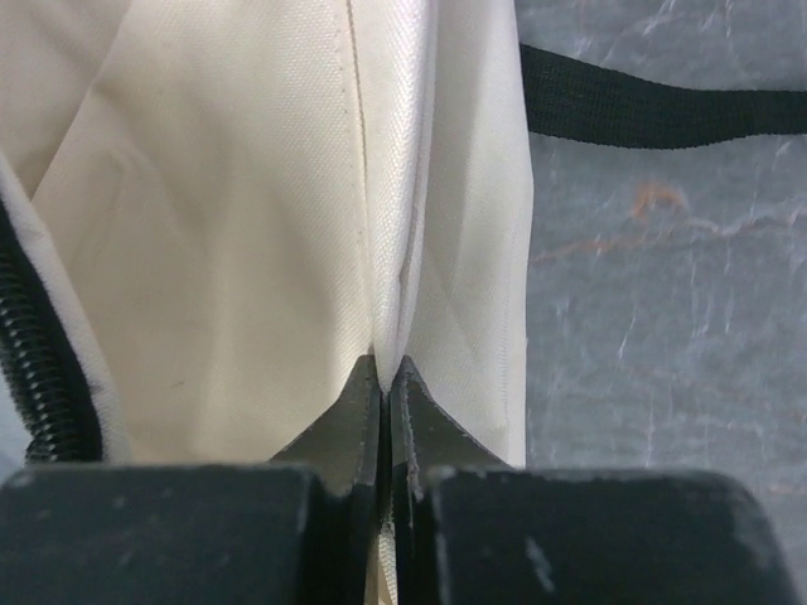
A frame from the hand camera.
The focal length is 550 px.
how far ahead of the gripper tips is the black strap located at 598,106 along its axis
It's 0.081 m.

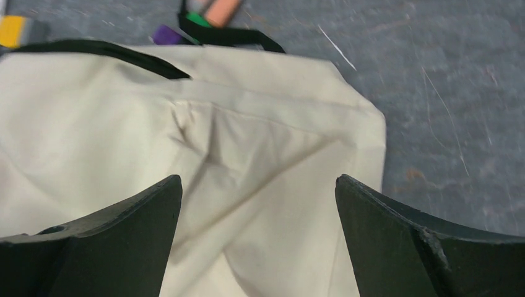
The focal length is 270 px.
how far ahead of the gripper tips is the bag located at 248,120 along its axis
It's 0.086 m.

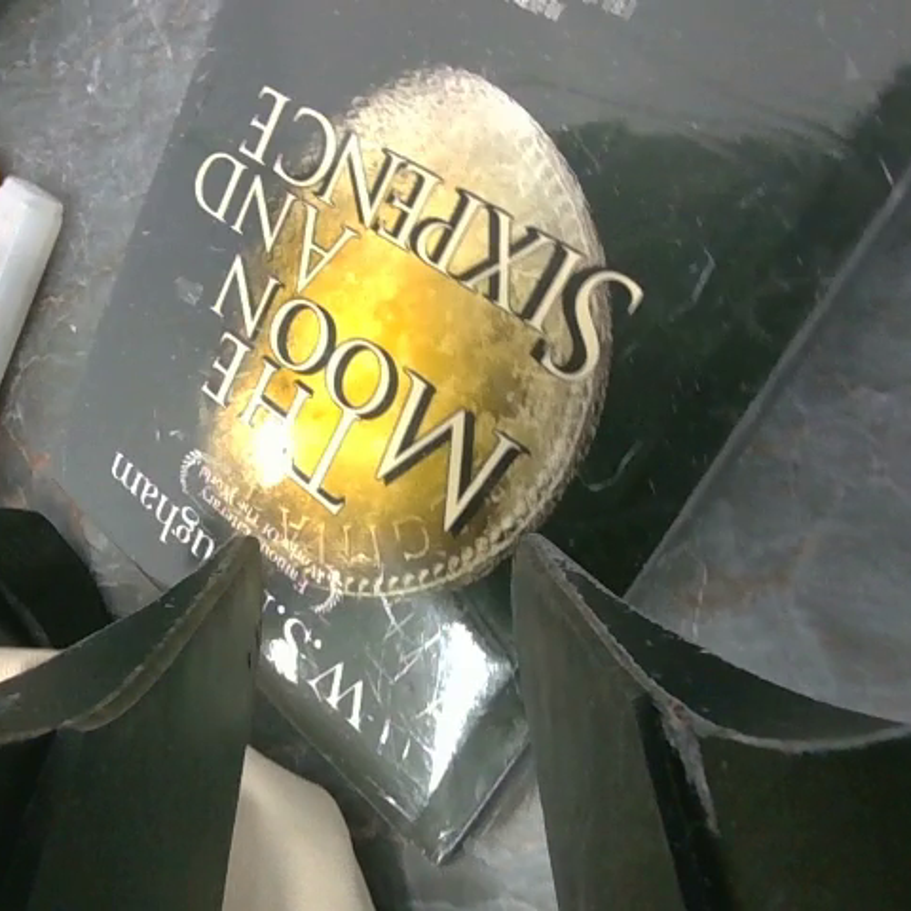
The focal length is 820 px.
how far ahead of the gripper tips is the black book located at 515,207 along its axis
It's 0.050 m.

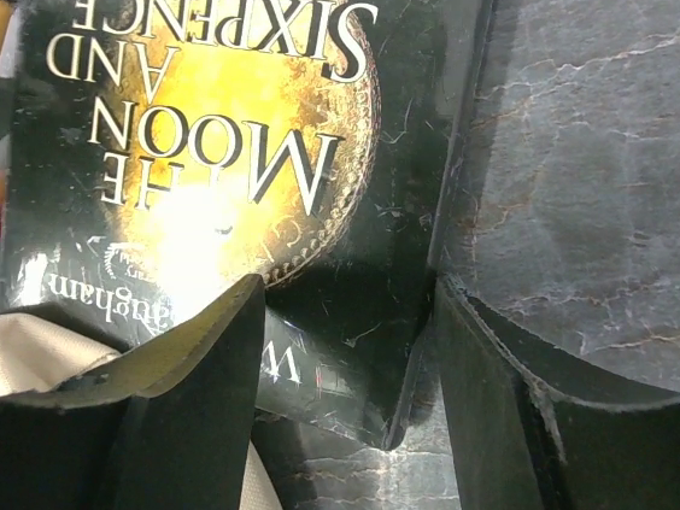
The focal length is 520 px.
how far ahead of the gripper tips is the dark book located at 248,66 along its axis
It's 0.050 m.

